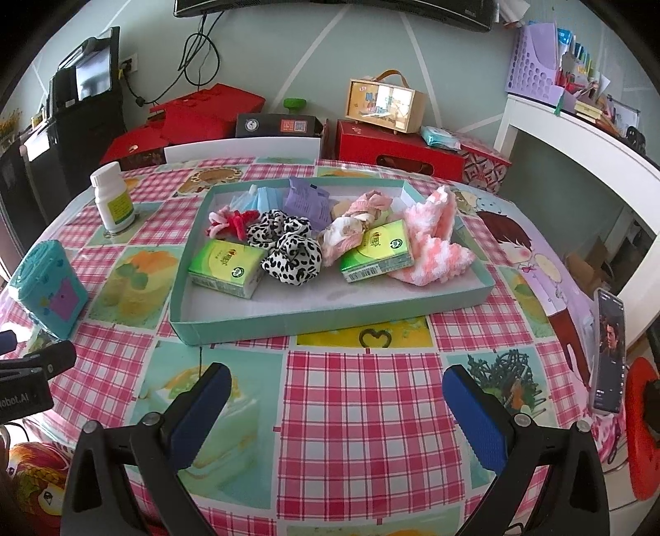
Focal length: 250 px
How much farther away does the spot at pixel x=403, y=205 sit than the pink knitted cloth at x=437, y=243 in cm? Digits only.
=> 16.5
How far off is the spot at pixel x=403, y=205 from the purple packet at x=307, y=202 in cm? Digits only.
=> 16.1
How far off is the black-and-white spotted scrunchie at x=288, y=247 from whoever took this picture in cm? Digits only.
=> 20.5
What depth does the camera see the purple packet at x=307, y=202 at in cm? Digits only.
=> 28.1
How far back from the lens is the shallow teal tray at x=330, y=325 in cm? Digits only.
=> 19.6
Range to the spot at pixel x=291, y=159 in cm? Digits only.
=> 45.6
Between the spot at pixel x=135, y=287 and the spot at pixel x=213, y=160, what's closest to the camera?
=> spot at pixel x=135, y=287
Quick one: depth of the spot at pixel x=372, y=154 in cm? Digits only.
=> 54.1
